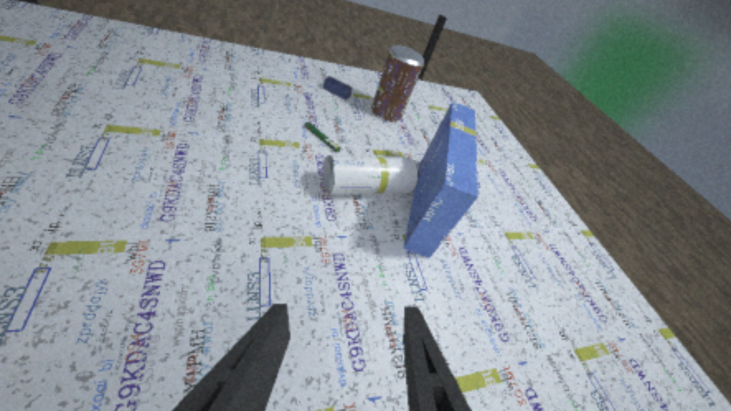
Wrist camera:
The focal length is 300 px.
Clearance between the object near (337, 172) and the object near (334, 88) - 22cm
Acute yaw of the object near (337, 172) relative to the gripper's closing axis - 18 degrees
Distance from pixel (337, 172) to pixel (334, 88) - 29cm
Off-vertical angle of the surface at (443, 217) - 0 degrees
